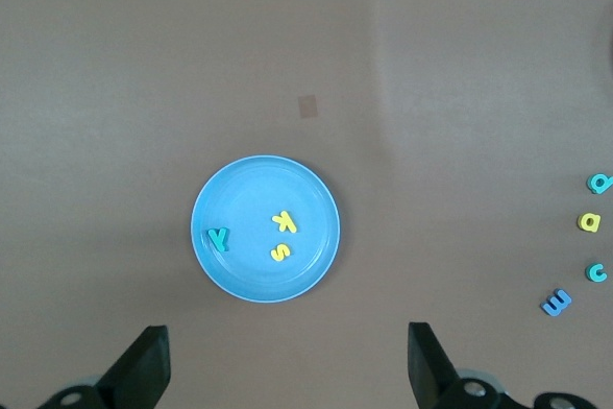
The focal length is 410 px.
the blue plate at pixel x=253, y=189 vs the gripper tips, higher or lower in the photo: Higher.
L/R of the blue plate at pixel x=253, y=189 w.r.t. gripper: Left.
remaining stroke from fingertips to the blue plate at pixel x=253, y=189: 39 cm.
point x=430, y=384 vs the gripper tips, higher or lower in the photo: Lower.
